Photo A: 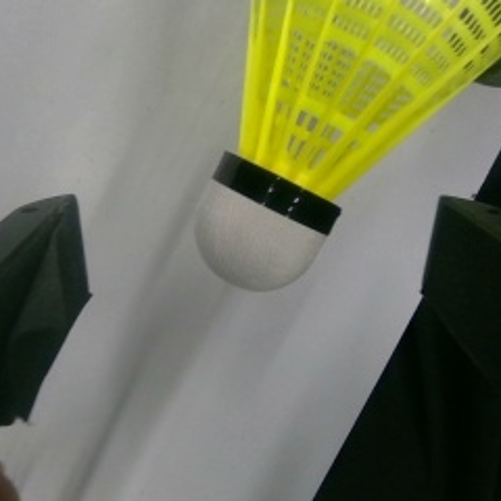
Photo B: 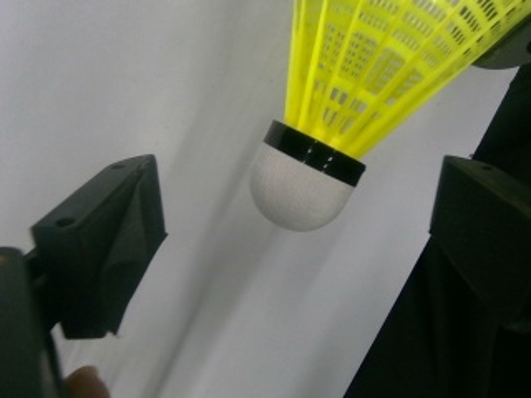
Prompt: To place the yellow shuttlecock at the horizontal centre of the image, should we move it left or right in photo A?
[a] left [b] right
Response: [a] left

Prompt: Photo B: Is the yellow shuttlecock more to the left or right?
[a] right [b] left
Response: [a] right

